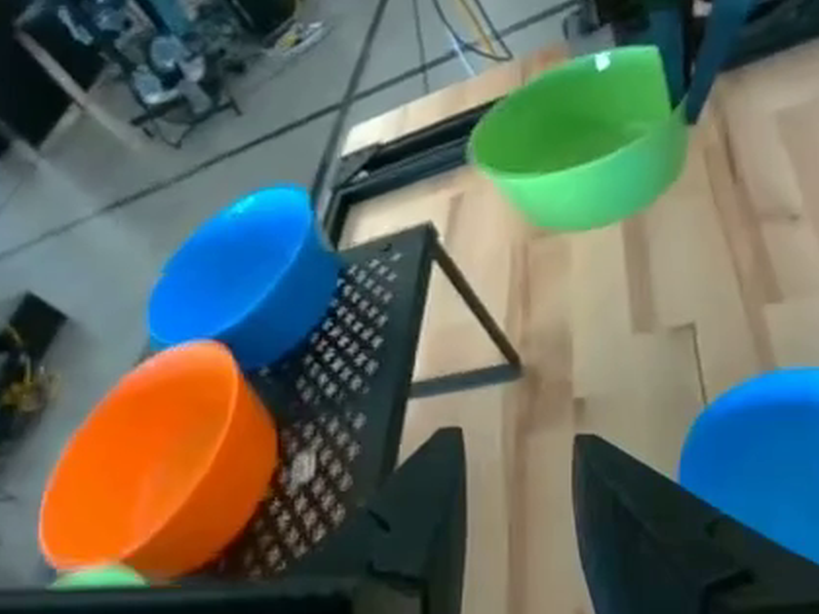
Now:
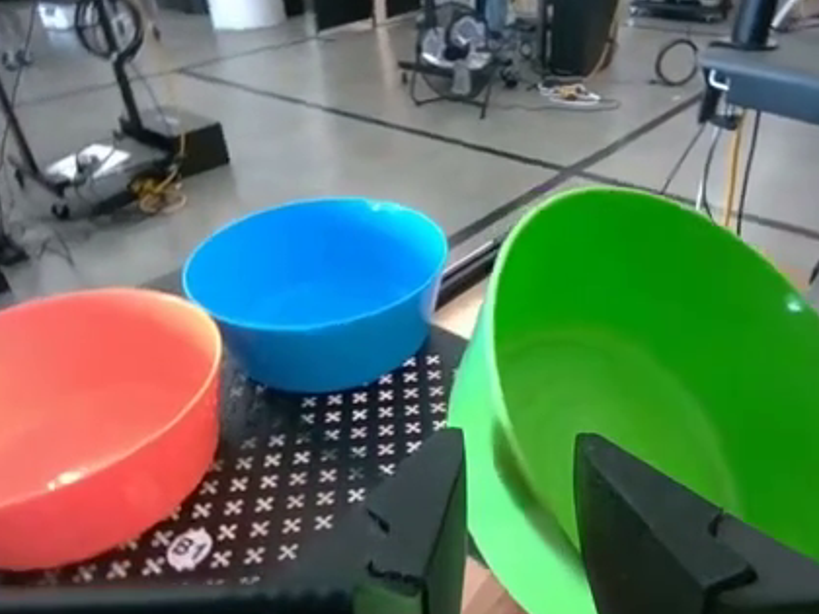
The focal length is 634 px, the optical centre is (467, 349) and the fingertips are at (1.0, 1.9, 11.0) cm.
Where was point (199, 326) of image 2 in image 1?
[201, 352]
